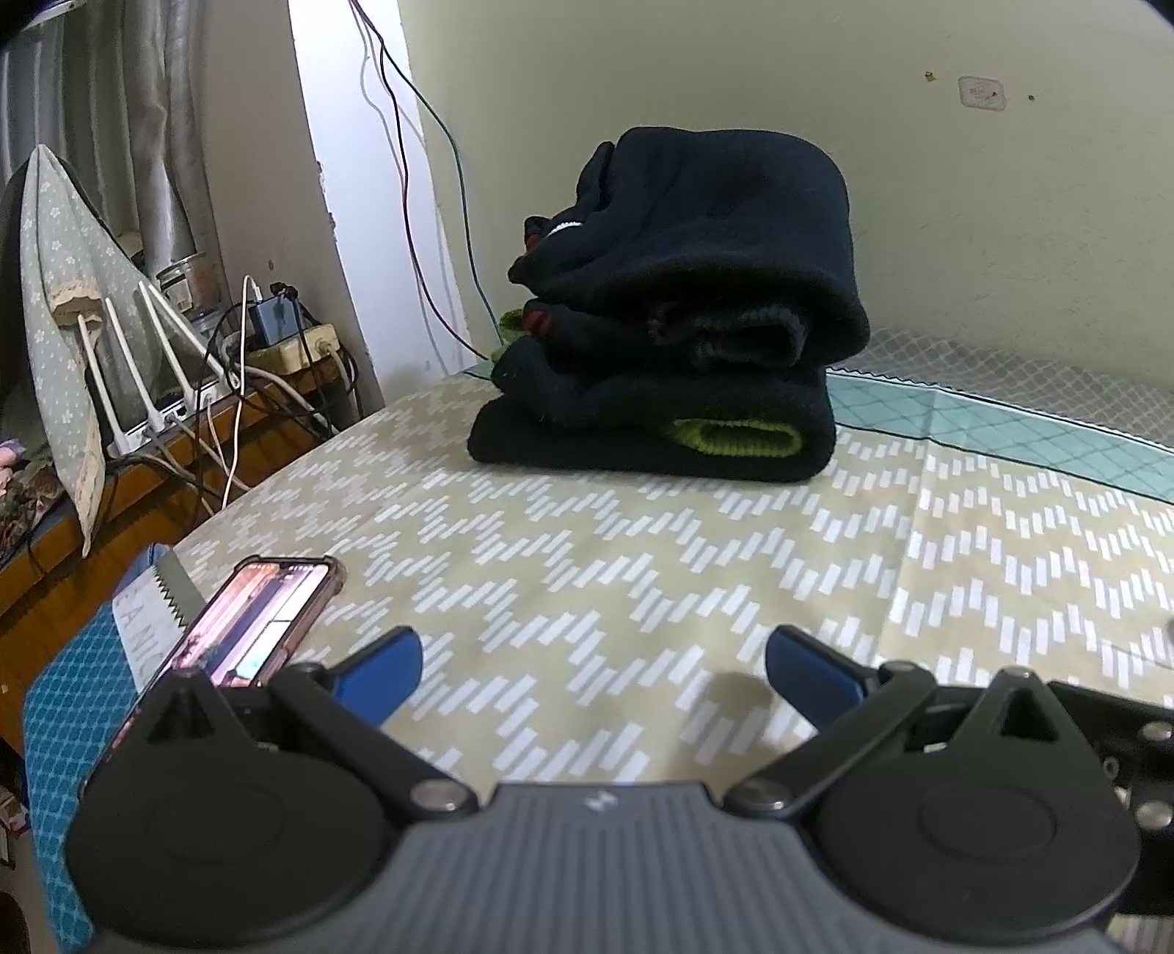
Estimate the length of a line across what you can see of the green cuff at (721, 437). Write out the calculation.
Real size ≈ 6.5 cm
Edge pixels: (663, 437), (802, 439)
Size in the image = √((802 − 663)² + (439 − 437)²) = 139 px
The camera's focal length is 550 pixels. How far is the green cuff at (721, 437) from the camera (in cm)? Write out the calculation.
Distance = focal length × real size / size in the image = 550 × 6.5 / 139 = 25.7 cm
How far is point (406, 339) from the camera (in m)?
0.563
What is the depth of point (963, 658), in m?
0.143
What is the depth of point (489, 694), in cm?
16.9
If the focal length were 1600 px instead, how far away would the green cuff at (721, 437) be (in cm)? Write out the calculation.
Distance = focal length × real size / size in the image = 1600 × 6.5 / 139 = 74.8 cm
